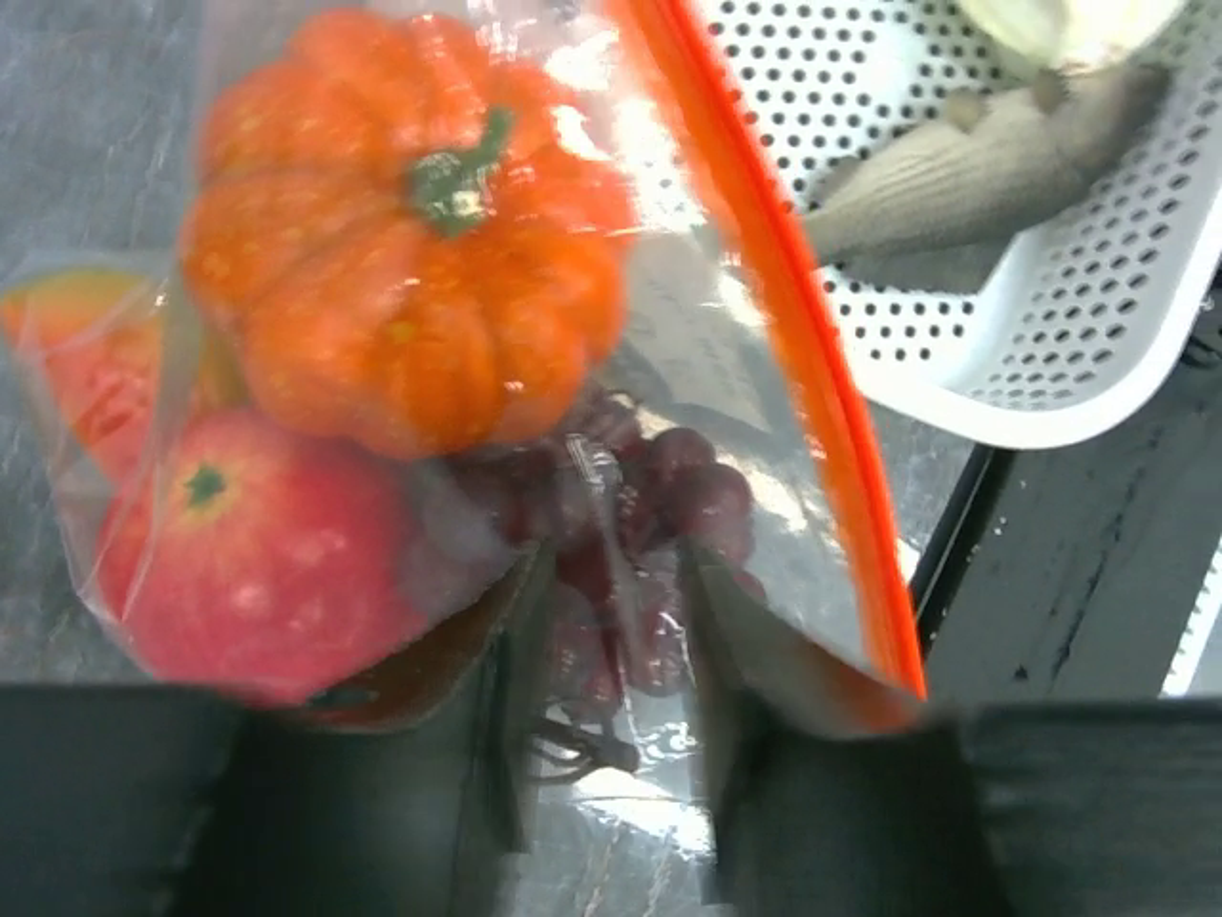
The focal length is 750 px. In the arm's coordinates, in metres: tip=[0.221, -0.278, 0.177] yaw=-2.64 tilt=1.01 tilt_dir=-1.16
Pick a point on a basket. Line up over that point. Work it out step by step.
Basket: pixel (1041, 362)
Spot straight below the gripper: (611, 555)
Offset right in the picture ≈ 0.196 m
Offset up in the picture ≈ 0.078 m
Picture right, in the arm's axes = (cos(yaw), sin(yaw)) = (cos(-2.64), sin(-2.64)) = (-0.877, -0.481)
Picture up, in the arm's axes = (-sin(yaw), cos(yaw)) = (0.481, -0.877)
Move = offset right × picture right + offset up × picture up = 0.196 × (-0.877, -0.481) + 0.078 × (0.481, -0.877) = (-0.134, -0.163) m
Target = tip + move = (0.221, -0.278) + (-0.134, -0.163) = (0.087, -0.441) m
Distance to move = √((-0.134)² + (-0.163)²) = 0.211 m
Lined up before moving (within 0.02 m)? 0.211 ≥ 0.02, so no
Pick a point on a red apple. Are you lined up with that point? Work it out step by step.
Red apple: pixel (249, 564)
Spot straight below the gripper: (611, 555)
Offset right in the picture ≈ -0.075 m
Offset up in the picture ≈ -0.001 m
Picture right, in the arm's axes = (cos(yaw), sin(yaw)) = (cos(-2.64), sin(-2.64)) = (-0.877, -0.481)
Picture up, in the arm's axes = (-sin(yaw), cos(yaw)) = (0.481, -0.877)
Move = offset right × picture right + offset up × picture up = -0.075 × (-0.877, -0.481) + (-0.001) × (0.481, -0.877) = (0.065, 0.037) m
Target = tip + move = (0.221, -0.278) + (0.065, 0.037) = (0.286, -0.241) m
Distance to move = √(0.065² + 0.037²) = 0.075 m
Lined up (within 0.02 m)? 0.075 ≥ 0.02, so no
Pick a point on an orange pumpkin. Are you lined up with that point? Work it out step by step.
Orange pumpkin: pixel (405, 249)
Spot straight below the gripper: (611, 555)
Offset right in the picture ≈ -0.038 m
Offset up in the picture ≈ 0.053 m
Picture right, in the arm's axes = (cos(yaw), sin(yaw)) = (cos(-2.64), sin(-2.64)) = (-0.877, -0.481)
Picture up, in the arm's axes = (-sin(yaw), cos(yaw)) = (0.481, -0.877)
Move = offset right × picture right + offset up × picture up = -0.038 × (-0.877, -0.481) + 0.053 × (0.481, -0.877) = (0.059, -0.028) m
Target = tip + move = (0.221, -0.278) + (0.059, -0.028) = (0.280, -0.306) m
Distance to move = √(0.059² + (-0.028)²) = 0.065 m
Lined up (within 0.02 m)? 0.065 ≥ 0.02, so no
